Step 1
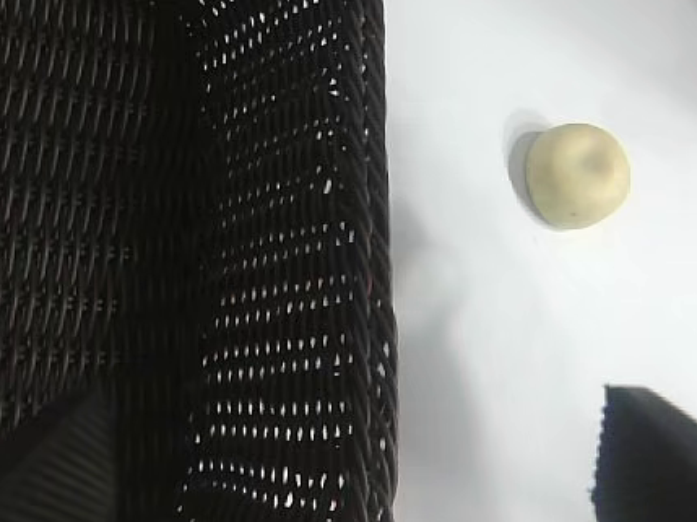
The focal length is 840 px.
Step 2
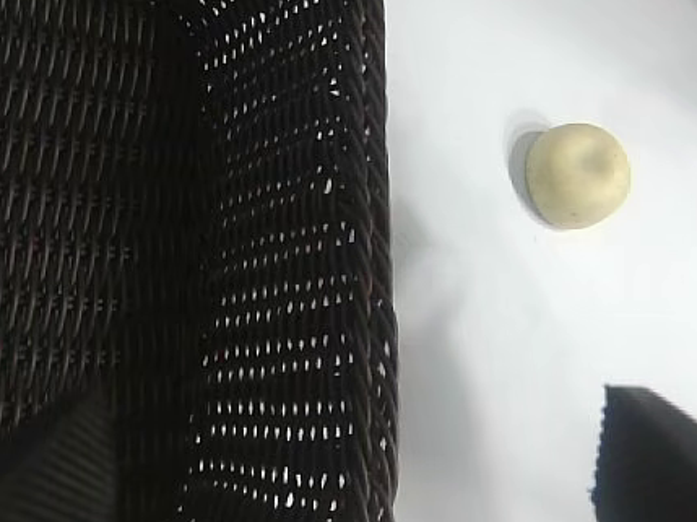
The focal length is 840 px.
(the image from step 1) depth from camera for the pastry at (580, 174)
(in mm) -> About 612 mm
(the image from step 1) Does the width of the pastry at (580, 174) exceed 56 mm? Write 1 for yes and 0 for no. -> 1
